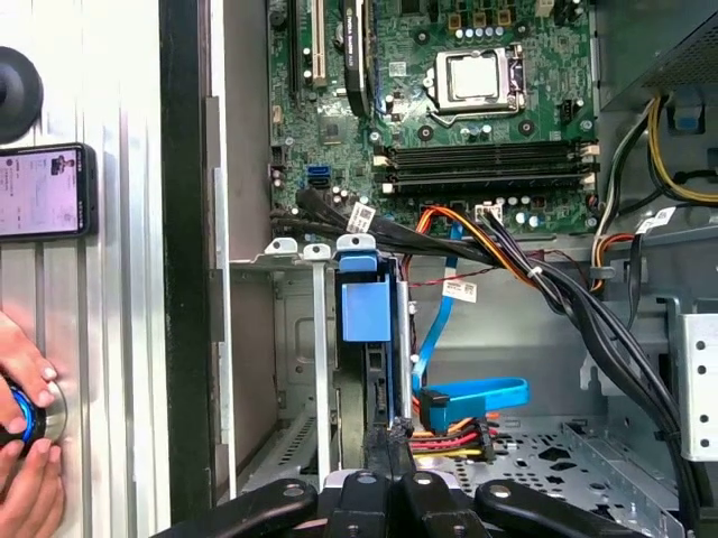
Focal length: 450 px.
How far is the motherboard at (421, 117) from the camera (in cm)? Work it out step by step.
Physical span ≈ 24.2 cm
Endpoints: (270, 117), (594, 117)
Span in the image = 594 − 270 = 324 px
Depth = focal length × physical span / span in the image = 450 × 24.2 / 324 = 33.6 cm
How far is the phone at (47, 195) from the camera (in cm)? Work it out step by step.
Physical span ≈ 7.8 cm
Endpoints: (46, 145), (49, 238)
Span in the image = √((49 − 46)² + (238 − 145)²) = 93 px
Depth = focal length × physical span / span in the image = 450 × 7.8 / 93 = 37.7 cm
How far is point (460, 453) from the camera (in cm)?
19.7
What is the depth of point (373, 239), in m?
0.197
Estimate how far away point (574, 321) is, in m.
0.257
